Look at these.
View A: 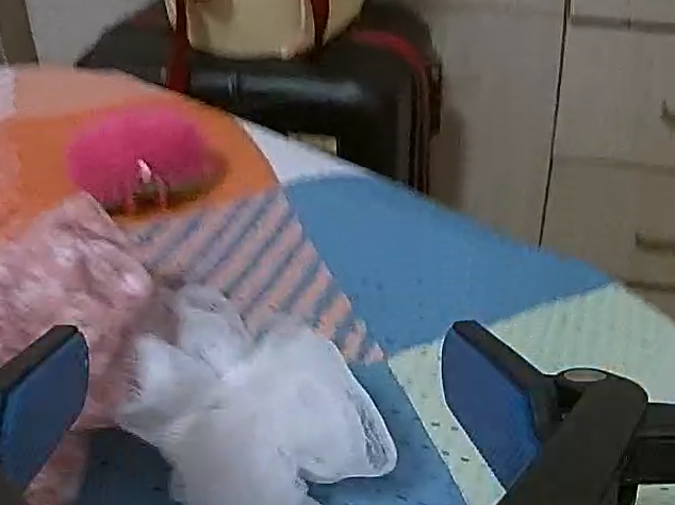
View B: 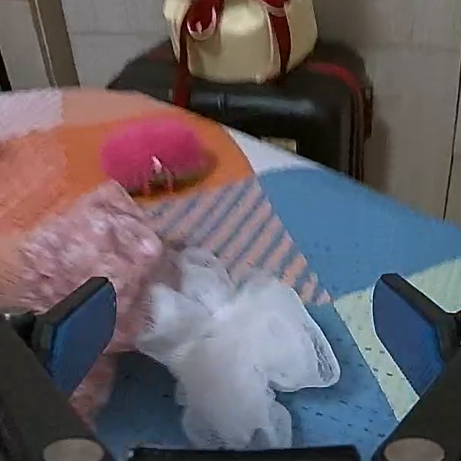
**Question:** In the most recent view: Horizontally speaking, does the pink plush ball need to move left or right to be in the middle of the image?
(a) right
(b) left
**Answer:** (a) right

